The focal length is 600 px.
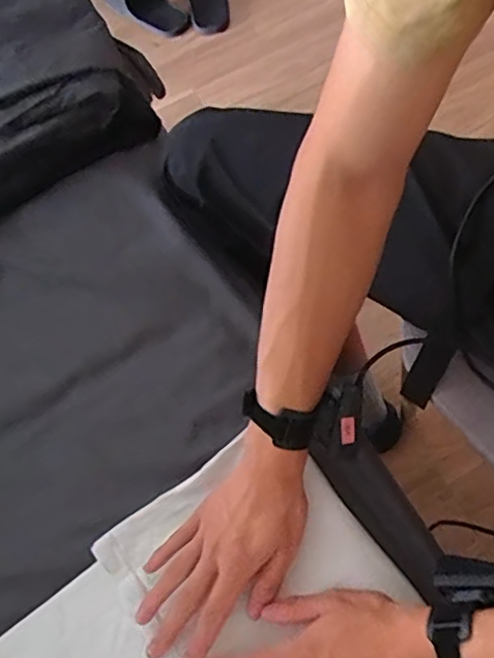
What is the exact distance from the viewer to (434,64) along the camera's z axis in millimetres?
322

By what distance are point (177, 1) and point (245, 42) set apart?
205 mm

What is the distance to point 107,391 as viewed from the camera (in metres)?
0.667

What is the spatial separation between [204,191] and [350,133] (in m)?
0.303

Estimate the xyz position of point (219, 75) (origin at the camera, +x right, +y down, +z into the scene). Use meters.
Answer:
(-0.051, -0.576, 1.386)

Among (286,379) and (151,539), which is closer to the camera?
(286,379)

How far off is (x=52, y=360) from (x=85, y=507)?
0.552 ft

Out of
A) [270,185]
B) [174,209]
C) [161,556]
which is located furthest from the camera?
[174,209]

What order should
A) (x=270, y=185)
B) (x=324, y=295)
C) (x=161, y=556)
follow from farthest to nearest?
1. (x=270, y=185)
2. (x=161, y=556)
3. (x=324, y=295)

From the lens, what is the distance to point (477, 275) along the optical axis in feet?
1.659

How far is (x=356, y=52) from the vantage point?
339 millimetres

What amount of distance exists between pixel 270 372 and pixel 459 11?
0.963 feet

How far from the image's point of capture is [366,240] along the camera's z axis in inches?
17.02

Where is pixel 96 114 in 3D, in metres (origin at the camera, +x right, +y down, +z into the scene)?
(-0.169, -0.254, 0.749)

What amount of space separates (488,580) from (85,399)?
438 mm

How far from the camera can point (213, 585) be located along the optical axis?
0.511 m

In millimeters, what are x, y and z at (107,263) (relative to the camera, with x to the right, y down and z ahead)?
(-153, -76, 732)

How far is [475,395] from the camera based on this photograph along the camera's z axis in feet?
1.882

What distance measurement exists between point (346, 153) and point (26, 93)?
1.672ft

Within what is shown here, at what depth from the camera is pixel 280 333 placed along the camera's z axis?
47.2 centimetres

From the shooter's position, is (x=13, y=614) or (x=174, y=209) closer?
(x=13, y=614)

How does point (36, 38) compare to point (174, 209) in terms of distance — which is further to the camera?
point (36, 38)

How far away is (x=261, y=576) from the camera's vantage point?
20.37 inches
